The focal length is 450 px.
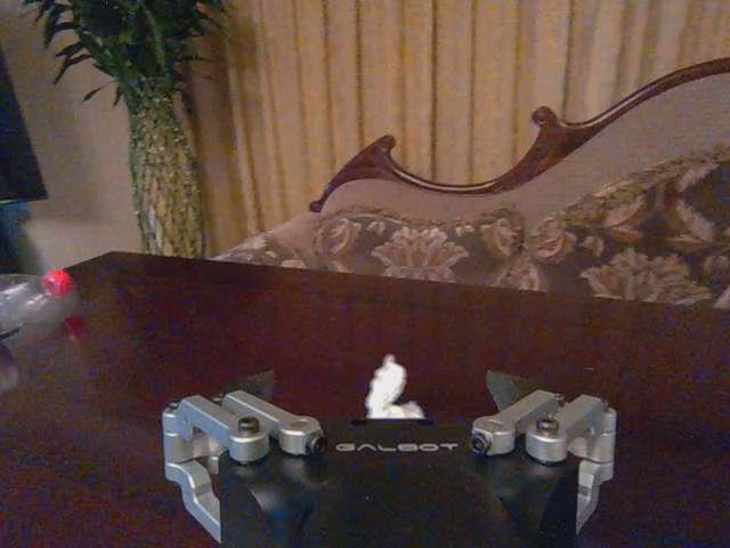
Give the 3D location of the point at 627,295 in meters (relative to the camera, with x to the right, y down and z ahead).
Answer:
(0.746, 0.051, 1.230)

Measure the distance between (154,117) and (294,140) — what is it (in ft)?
2.461

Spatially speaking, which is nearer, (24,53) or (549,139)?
(549,139)

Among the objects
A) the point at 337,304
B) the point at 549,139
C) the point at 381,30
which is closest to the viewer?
the point at 337,304

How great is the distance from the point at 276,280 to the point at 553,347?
0.354 m

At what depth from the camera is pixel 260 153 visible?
251.7 cm

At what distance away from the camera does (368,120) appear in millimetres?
2240

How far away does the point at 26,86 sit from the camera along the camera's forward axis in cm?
219.0

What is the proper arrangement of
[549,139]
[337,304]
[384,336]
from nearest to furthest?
[384,336]
[337,304]
[549,139]

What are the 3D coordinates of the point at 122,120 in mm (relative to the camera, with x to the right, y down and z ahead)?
(-1417, -935, 2644)

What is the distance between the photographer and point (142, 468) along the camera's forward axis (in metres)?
0.250

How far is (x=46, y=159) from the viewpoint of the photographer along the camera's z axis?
230.8 cm

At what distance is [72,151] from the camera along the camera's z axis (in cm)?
242.8

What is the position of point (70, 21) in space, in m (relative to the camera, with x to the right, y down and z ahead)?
(-1.213, -1.071, 1.851)

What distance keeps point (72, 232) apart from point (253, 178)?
104.6 centimetres

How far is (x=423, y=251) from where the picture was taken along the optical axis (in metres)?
1.495

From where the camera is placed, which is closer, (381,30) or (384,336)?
(384,336)

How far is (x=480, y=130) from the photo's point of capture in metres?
2.068

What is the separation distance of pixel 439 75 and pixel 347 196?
30.65 inches

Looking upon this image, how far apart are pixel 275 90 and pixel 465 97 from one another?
39.43 inches

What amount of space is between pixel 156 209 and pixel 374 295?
195.3cm

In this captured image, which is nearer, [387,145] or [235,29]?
[387,145]

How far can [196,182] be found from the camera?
2.077 meters
